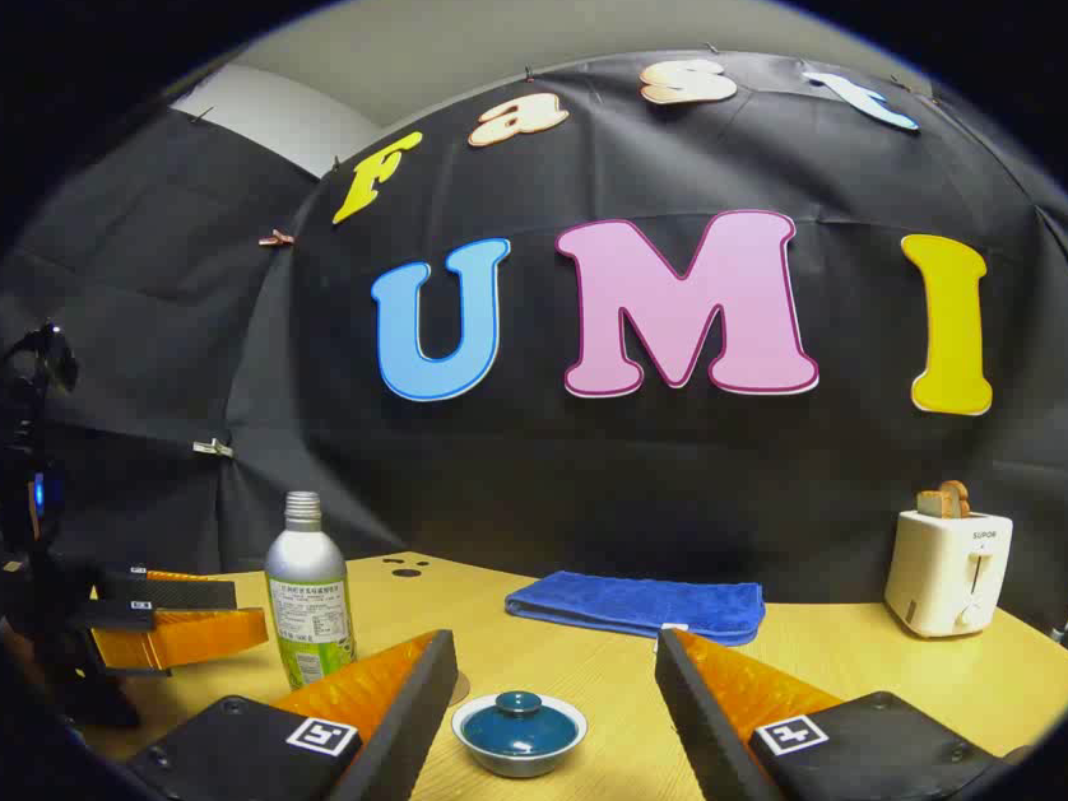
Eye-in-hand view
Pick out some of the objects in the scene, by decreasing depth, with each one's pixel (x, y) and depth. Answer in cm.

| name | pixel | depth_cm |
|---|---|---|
| blue letter U | [403, 364] | 79.6 |
| pink letter M | [738, 270] | 49.5 |
| blue towel | [729, 614] | 48.1 |
| silver green bottle | [306, 572] | 22.6 |
| teal lidded bowl | [510, 734] | 19.2 |

